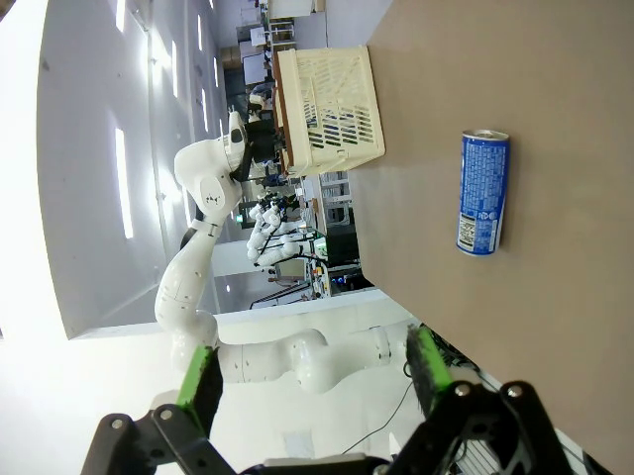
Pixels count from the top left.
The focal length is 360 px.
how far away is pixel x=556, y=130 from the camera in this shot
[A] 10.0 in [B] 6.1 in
A

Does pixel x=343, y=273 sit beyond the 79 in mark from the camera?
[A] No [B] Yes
B

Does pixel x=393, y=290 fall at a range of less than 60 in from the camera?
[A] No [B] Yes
B

